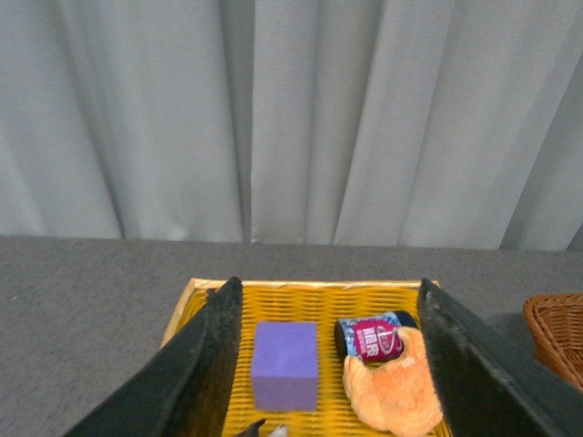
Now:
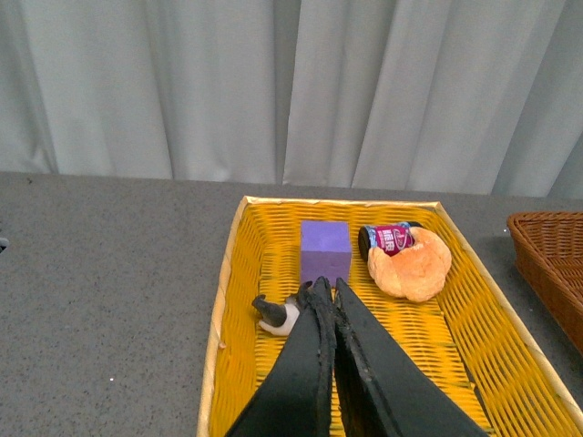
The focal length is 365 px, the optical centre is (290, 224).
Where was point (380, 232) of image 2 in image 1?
[360, 332]
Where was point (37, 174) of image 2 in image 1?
out of view
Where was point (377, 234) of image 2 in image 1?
[356, 335]
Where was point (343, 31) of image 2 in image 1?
[313, 68]
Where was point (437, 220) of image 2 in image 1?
hidden
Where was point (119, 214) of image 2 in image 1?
[46, 293]
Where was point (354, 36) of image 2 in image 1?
[328, 74]
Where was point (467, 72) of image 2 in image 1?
[470, 114]
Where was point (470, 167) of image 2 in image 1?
[474, 220]
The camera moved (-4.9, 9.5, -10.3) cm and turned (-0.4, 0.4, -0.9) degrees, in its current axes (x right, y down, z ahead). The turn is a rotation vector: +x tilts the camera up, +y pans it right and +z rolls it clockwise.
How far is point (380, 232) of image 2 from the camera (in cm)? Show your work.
In image 1: (360, 332)
Lens distortion: small
With the camera's turn undone = (360, 332) rotated by (0.4, -0.4, 0.9) degrees = (356, 330)
Parallax in y = 330 − 232 = 98 px
Pixels from centre = 330 − 224 = 106 px
Depth = (focal length × move down − pixels from centre × move ahead) ÷ parallax = (365 × 9.5 − 106 × (-10.3)) ÷ 98 = (3467.5 − (-1091.8)) ÷ 98 = 4559.3 ÷ 98 = 46.5 cm
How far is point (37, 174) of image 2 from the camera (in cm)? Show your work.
In image 1: out of view, so can't triangulate
Depth ≈ 63.6 cm
